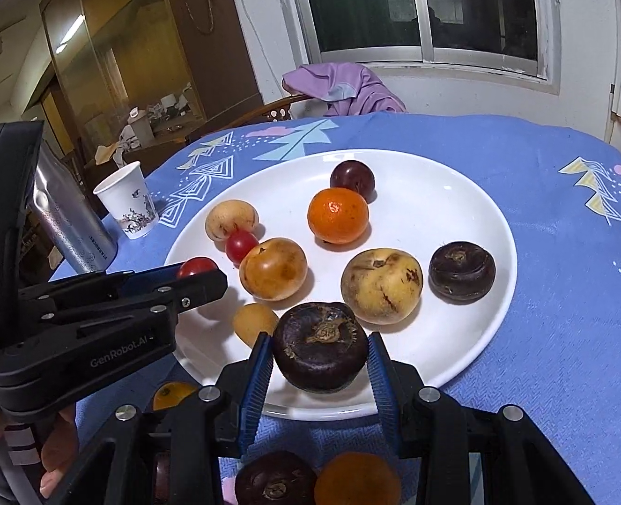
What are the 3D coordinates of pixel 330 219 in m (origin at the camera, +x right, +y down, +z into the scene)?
(0.014, -0.023, 0.200)

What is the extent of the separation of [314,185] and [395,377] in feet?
0.751

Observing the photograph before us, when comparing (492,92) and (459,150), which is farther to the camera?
(492,92)

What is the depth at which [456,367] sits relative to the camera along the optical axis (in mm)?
106

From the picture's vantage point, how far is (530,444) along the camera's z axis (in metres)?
0.045

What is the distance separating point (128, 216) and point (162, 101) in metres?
1.460

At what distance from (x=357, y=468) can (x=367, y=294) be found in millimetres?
83

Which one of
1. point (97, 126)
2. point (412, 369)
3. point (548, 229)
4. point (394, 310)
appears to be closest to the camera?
point (412, 369)

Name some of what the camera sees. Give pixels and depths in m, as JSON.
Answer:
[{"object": "dark purple fruit", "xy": [320, 346], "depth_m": 0.108}]

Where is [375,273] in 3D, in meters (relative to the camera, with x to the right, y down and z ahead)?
(0.033, 0.011, 0.144)

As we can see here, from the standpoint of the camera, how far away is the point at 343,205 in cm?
20.0

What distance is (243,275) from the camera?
177 millimetres

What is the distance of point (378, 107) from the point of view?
0.772 meters

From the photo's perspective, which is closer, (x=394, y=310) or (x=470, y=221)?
(x=394, y=310)

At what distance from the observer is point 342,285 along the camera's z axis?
0.159 metres

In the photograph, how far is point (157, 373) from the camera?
177mm

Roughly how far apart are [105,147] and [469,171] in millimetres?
1741

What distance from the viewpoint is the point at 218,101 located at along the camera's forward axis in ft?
3.451
